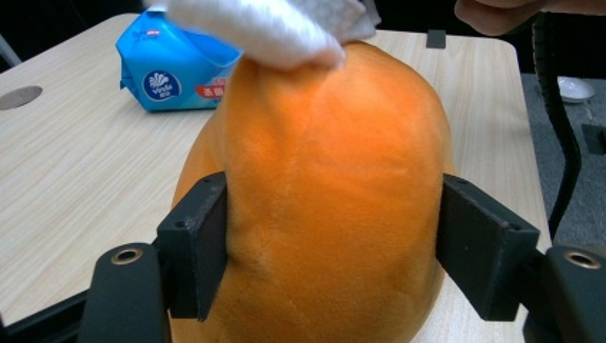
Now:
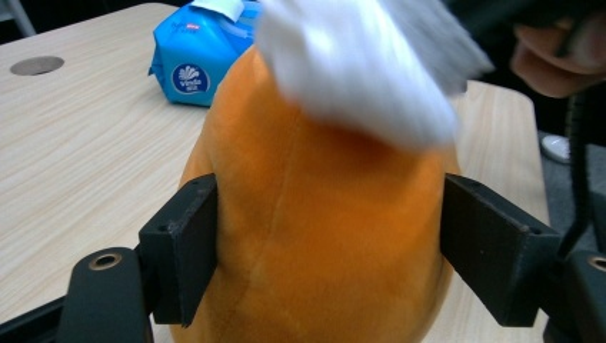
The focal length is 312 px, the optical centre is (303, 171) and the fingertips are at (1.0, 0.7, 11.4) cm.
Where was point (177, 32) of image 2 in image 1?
[139, 40]
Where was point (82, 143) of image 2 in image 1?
[68, 166]
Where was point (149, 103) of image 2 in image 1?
[128, 116]
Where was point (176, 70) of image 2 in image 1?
[146, 79]
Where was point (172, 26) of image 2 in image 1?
[133, 35]
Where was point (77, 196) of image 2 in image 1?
[70, 218]
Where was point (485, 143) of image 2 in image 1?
[468, 92]
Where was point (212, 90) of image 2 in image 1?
[185, 93]
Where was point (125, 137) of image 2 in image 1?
[108, 154]
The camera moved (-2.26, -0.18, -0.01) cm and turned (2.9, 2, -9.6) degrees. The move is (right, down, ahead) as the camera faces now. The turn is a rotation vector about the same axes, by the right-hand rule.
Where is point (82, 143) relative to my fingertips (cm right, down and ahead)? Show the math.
Same point in image 1: (68, 166)
Lens distortion: small
Corrected for the turn = (68, 166) rotated by (-2.9, -2, 9.6) degrees = (54, 141)
Disparity in x = 54 - 82 = -28 px
Pixels from centre = 54 - 303 = -249 px
Depth = (focal length * move right - pixels from centre * move ahead) / disparity = (312 * (-2.26) - (-249) * (-0.01)) / (-28) = (-705.12 - 2.49) / (-28) = -707.61 / (-28) = 25.3 cm
Right of the camera: about -18.2 cm
Down from the camera: about -2.3 cm
Offset = (right, down, depth) - fingertips = (-18.2, -2.3, 25.3) - (1.0, 0.7, 11.4) = (-19.2, -3.0, 13.9) cm
Between the fingers? no
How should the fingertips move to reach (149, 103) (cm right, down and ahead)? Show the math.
Same point in image 1: (128, 116)
Lens distortion: small
Corrected for the turn = (128, 116) rotated by (-2.9, -2, 9.6) degrees = (126, 102)
Disparity in x = 126 - 149 = -23 px
Pixels from centre = 126 - 303 = -177 px
Depth = (focal length * move right - pixels from centre * move ahead) / disparity = (312 * (-2.26) - (-177) * (-0.01)) / (-23) = (-705.12 - 1.77) / (-23) = -706.89 / (-23) = 30.7 cm
Right of the camera: about -15.3 cm
Down from the camera: about -6.8 cm
Offset = (right, down, depth) - fingertips = (-15.3, -6.8, 30.7) - (1.0, 0.7, 11.4) = (-16.3, -7.5, 19.3) cm
Between the fingers? no
